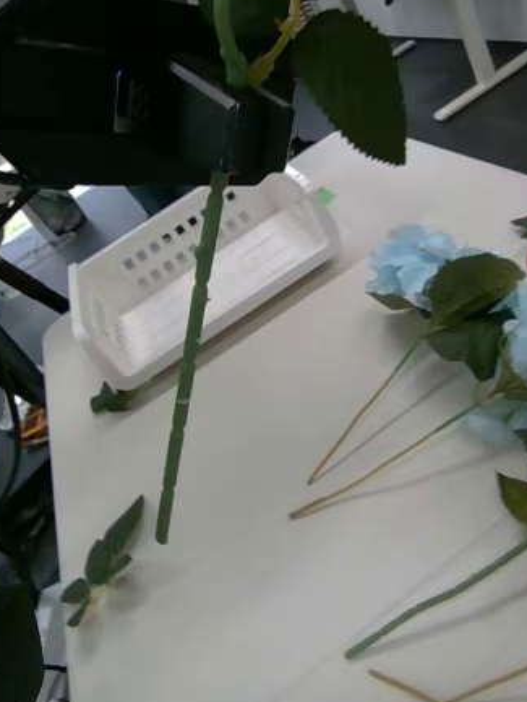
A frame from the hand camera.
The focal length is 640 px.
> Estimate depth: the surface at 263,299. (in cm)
approximately 85.2cm
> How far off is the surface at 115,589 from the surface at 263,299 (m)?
approximately 0.389m
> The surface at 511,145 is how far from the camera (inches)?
approximately 88.0in
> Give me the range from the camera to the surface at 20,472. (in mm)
approximately 2054mm
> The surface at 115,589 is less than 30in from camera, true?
yes
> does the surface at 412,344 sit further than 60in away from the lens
no
